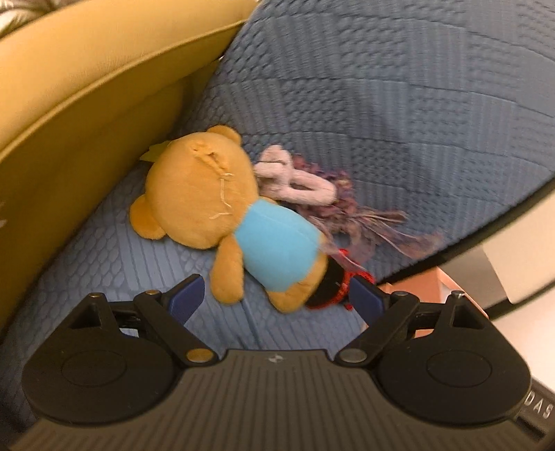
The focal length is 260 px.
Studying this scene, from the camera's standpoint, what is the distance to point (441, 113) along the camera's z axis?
197 millimetres

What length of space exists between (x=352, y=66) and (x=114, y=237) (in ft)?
0.896

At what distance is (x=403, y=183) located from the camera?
0.273m

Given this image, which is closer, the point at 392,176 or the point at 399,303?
the point at 399,303

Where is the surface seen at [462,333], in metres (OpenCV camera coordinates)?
(0.058, 0.034, 0.060)

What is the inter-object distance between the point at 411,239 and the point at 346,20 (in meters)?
0.273

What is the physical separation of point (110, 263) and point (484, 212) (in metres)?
0.421

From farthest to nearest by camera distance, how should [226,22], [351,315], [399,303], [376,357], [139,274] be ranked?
1. [351,315]
2. [139,274]
3. [226,22]
4. [399,303]
5. [376,357]

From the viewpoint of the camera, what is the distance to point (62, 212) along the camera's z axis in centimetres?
15.1

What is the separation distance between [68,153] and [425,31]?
0.281 metres

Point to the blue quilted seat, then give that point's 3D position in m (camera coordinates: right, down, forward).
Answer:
(104, 257), at (-0.162, 0.032, 0.208)

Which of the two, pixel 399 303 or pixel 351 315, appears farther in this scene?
pixel 351 315

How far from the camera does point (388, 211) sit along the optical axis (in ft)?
1.008

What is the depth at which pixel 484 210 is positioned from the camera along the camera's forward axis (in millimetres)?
246

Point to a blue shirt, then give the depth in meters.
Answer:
[279,245], 0.245 meters

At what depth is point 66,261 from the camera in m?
0.184

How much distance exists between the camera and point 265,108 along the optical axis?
0.818 ft

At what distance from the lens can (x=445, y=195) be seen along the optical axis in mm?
259

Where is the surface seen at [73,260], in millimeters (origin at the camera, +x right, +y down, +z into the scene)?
(-190, 35, 188)
